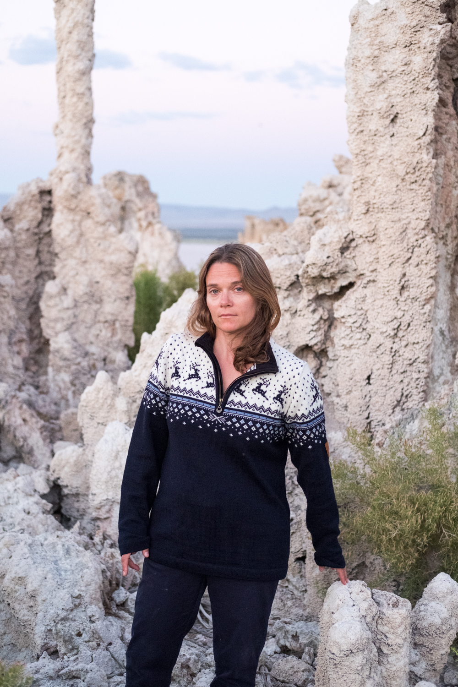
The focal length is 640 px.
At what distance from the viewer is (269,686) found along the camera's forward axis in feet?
9.12

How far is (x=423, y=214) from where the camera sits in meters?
3.60

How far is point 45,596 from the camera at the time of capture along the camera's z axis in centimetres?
306

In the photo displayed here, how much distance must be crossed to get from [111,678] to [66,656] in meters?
0.24

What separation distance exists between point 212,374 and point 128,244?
4.12m

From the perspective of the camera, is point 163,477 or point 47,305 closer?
point 163,477

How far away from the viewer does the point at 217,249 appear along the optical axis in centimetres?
228

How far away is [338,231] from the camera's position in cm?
388

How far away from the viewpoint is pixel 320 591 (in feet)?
10.3

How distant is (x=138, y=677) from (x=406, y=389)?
2.21 meters

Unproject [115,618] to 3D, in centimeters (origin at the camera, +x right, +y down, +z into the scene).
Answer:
(-57, 137, 317)

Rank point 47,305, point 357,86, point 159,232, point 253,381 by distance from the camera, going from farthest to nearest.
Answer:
point 159,232 → point 47,305 → point 357,86 → point 253,381

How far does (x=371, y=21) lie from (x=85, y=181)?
11.2 ft

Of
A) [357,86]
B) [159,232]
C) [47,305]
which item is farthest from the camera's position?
[159,232]

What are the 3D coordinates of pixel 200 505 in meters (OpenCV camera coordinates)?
(-0.10, 0.55, 2.14)

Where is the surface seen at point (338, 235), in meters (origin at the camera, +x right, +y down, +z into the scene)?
(0.66, -0.65, 3.84)

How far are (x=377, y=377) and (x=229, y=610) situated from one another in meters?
1.96

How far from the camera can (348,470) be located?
10.2ft

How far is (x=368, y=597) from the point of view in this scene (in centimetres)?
241

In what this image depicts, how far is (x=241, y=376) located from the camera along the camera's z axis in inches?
85.4

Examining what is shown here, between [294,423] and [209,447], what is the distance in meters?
0.31

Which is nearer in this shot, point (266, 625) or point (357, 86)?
point (266, 625)

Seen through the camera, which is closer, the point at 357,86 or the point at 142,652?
the point at 142,652
